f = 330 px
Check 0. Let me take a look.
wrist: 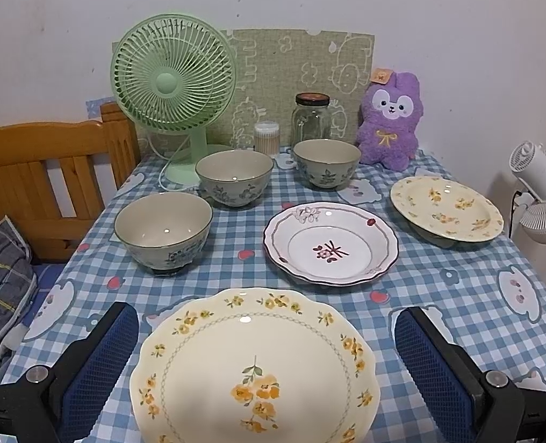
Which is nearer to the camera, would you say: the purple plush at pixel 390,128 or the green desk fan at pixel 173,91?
the green desk fan
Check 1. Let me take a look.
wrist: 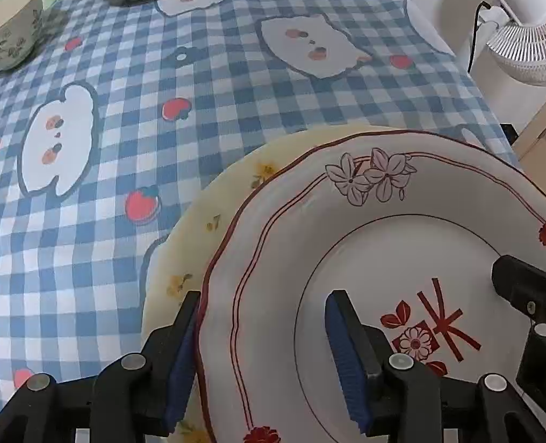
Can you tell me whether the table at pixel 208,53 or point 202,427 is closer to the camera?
point 202,427
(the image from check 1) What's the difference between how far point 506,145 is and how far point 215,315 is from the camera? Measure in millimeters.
about 102 millimeters
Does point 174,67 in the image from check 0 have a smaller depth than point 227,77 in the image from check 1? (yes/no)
no
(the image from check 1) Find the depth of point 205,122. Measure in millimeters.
about 214 millimeters
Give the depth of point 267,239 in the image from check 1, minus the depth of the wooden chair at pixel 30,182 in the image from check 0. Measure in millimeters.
-630 millimeters
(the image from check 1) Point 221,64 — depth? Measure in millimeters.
about 239 millimeters
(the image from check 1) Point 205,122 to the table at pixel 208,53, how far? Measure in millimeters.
about 79 millimeters
